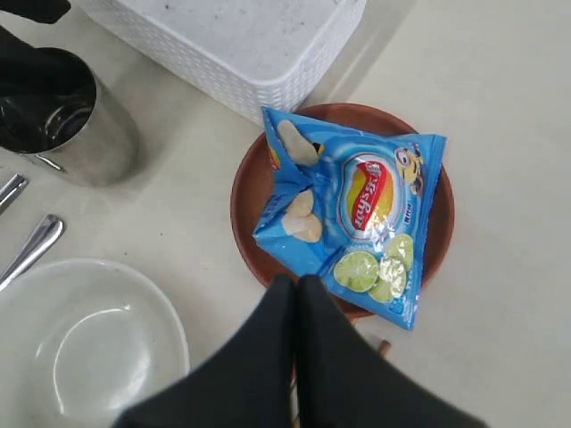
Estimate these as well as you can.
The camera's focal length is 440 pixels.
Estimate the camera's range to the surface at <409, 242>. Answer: 261 mm.
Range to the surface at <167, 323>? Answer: 263 mm.
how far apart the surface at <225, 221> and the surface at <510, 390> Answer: 216 mm.
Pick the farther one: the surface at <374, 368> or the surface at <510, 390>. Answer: The surface at <510, 390>.
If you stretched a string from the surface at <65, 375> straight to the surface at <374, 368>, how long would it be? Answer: 275 mm.
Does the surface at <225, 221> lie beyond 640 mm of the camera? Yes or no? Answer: No.
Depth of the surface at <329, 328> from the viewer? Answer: 88 mm.
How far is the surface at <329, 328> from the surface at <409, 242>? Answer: 184 mm.
